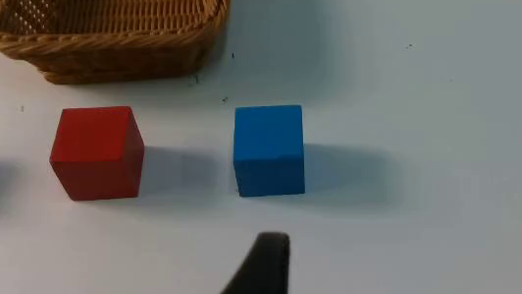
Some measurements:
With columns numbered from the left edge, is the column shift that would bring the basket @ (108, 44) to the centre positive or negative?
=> positive
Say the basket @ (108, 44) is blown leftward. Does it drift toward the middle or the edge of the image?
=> the edge
